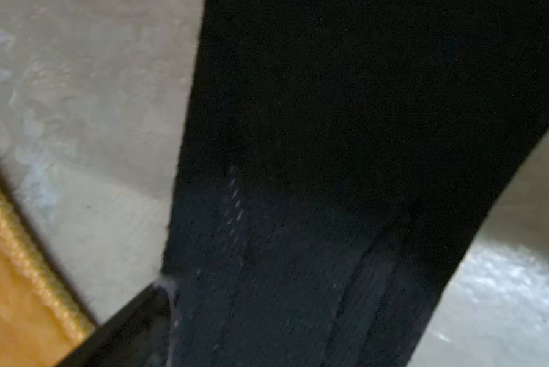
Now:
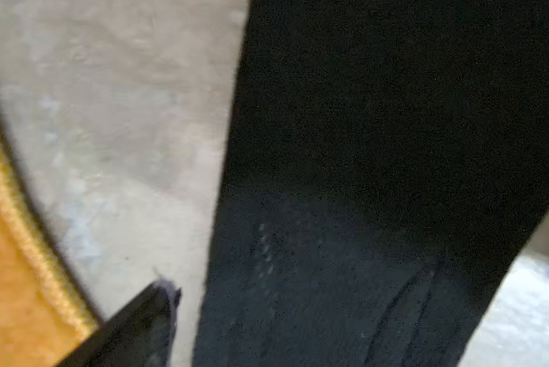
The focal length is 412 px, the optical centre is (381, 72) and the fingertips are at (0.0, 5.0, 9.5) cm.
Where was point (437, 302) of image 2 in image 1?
[412, 252]
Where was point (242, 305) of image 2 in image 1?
[209, 254]
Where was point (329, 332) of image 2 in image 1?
[300, 283]
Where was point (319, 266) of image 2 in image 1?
[290, 214]
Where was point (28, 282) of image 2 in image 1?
out of view
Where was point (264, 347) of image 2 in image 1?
[231, 299]
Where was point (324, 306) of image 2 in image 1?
[296, 254]
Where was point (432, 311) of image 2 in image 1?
[407, 261]
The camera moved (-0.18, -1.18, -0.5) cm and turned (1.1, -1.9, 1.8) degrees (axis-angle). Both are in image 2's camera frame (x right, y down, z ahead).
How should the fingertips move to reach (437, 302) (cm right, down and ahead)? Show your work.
Same point in image 1: (412, 252)
Lens distortion: small, but non-square pixels can throw off triangulation
Estimated depth ≈ 10.1 cm
Right of the camera ≈ 1.4 cm
Down from the camera ≈ 5.3 cm
From the fingertips = (right, down, depth) - fingertips = (1.4, 5.3, 10.1) - (0.0, 5.0, 9.5) = (1.4, 0.3, 0.6) cm
Between the fingers? yes
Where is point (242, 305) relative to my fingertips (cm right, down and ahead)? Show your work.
Same point in image 1: (209, 254)
Lens distortion: small, but non-square pixels can throw off triangulation
Estimated depth ≈ 11.3 cm
Right of the camera ≈ -3.8 cm
Down from the camera ≈ 6.0 cm
From the fingertips = (right, down, depth) - fingertips = (-3.8, 6.0, 11.3) - (0.0, 5.0, 9.5) = (-3.8, 1.0, 1.8) cm
Between the fingers? maybe
